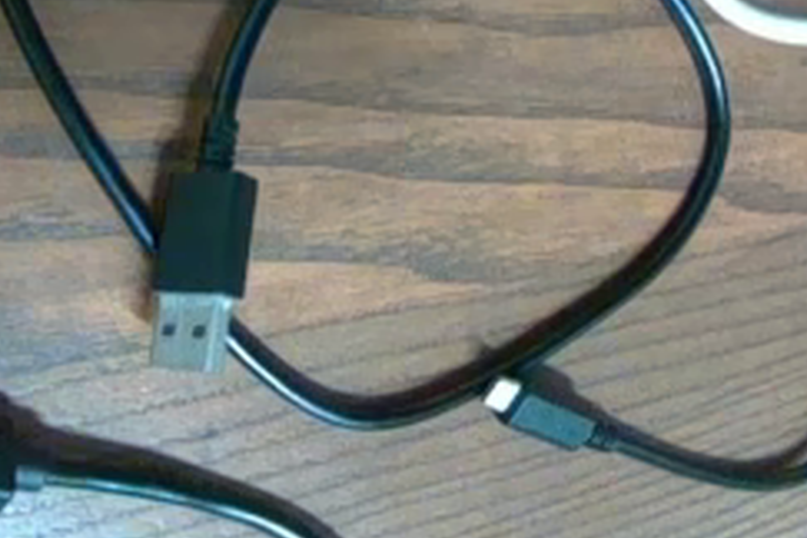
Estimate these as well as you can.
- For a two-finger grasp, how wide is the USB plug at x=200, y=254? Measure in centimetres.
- ~1.5 centimetres.
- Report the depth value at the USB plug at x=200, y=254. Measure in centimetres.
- ~18.3 centimetres.
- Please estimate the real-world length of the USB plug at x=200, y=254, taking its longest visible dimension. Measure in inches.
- ~1.4 inches.
